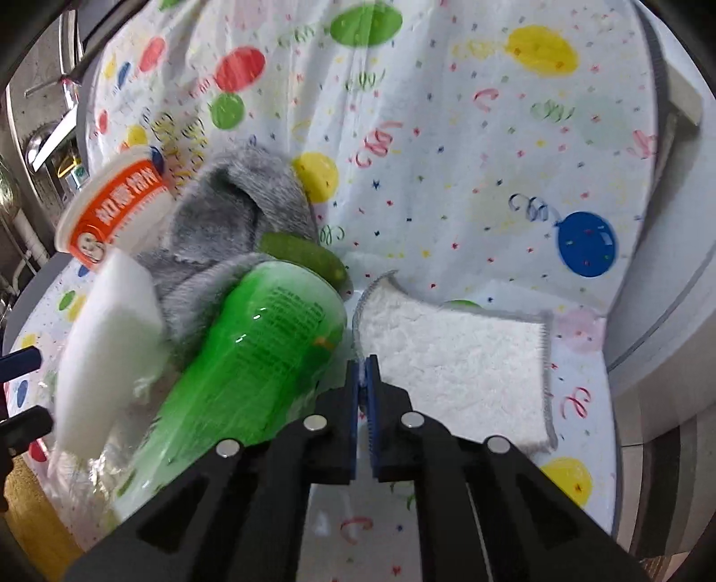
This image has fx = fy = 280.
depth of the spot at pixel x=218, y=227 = 18.1 cm.
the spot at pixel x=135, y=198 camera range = 16.9 cm.
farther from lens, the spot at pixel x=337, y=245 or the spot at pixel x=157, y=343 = The spot at pixel x=337, y=245.
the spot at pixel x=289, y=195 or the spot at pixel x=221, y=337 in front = The spot at pixel x=221, y=337.
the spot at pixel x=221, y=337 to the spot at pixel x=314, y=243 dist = 10.1 cm.
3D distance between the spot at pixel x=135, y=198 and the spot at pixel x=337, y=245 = 18.8 cm.
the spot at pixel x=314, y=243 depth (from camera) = 18.8 cm.
